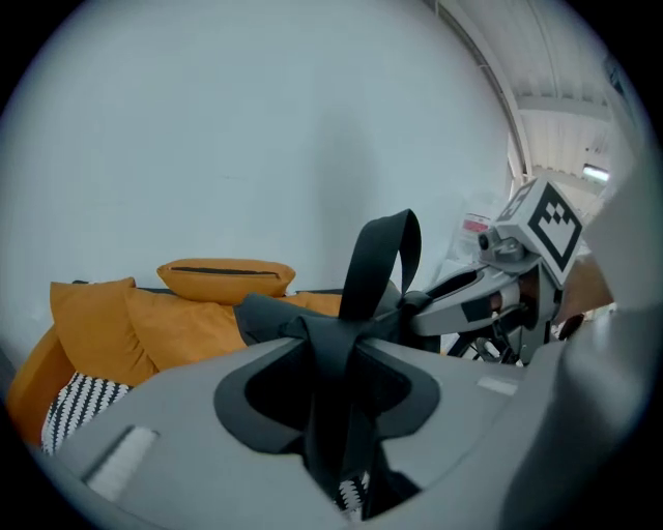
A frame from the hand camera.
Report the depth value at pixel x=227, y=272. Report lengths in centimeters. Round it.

about 36cm

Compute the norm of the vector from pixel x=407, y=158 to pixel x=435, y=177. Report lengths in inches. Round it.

about 10in

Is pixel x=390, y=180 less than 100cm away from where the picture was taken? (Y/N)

Y

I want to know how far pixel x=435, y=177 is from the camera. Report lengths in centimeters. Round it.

about 69cm

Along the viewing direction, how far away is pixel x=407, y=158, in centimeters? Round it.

about 59cm

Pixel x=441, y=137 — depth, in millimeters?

about 607mm

